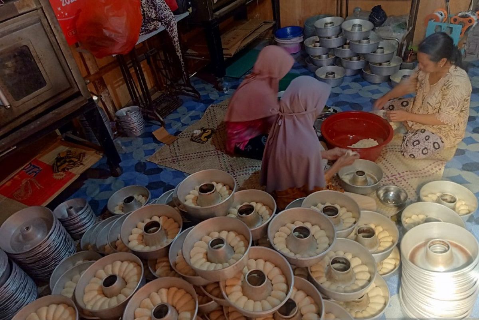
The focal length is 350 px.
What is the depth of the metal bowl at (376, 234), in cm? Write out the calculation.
Opposite edges: (360, 211), (396, 245)
True size ≈ 31.0 cm
Size in pixels = √((396 - 360)² + (245 - 211)²) = 50 px
Depth = focal length · true size / size in pixels = 350 · 31.0 / 50 = 217.0 cm
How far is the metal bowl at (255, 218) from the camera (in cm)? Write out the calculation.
Opposite edges: (271, 196), (252, 239)
True size ≈ 28.9 cm
Size in pixels = √((271 - 252)² + (239 - 196)²) = 47 px
Depth = focal length · true size / size in pixels = 350 · 28.9 / 47 = 215.2 cm
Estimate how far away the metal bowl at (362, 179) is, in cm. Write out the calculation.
Opposite edges: (337, 176), (383, 176)
True size ≈ 38.1 cm
Size in pixels = 383 - 337 = 46 px
Depth = focal length · true size / size in pixels = 350 · 38.1 / 46 = 289.9 cm
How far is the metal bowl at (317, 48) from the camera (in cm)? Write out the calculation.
Opposite edges: (304, 49), (329, 49)
True size ≈ 34.1 cm
Size in pixels = 329 - 304 = 25 px
Depth = focal length · true size / size in pixels = 350 · 34.1 / 25 = 477.4 cm
